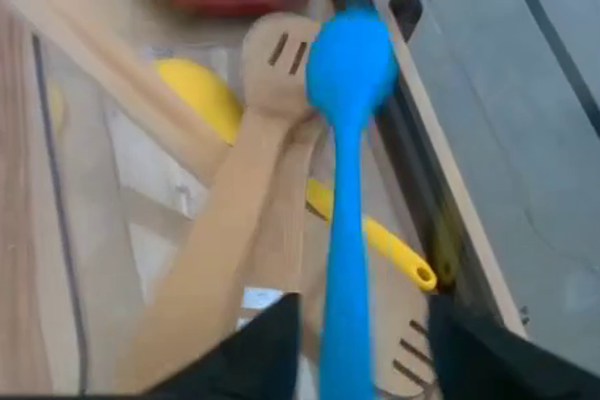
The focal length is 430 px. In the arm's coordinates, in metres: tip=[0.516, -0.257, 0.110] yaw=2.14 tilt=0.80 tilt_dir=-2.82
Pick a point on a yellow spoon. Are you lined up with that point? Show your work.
Yellow spoon: pixel (200, 91)
Going straight down, the gripper lands at: (291, 365)
Error right in the picture ~ -0.061 m
Error up in the picture ~ 0.150 m
Picture right, in the arm's axes = (cos(yaw), sin(yaw)) = (cos(2.14), sin(2.14)) = (-0.539, 0.842)
Picture up, in the arm's axes = (-sin(yaw), cos(yaw)) = (-0.842, -0.539)
Move = error right * picture right + error up * picture up = -0.061 * (-0.539, 0.842) + 0.150 * (-0.842, -0.539) = (-0.093, -0.132) m
New position = tip + move = (0.516, -0.257) + (-0.093, -0.132) = (0.423, -0.389) m
Length of the move = sqrt((-0.093)**2 + (-0.132)**2) = 0.161 m
Lined up (within 0.02 m)? 0.161 >= 0.02, so no
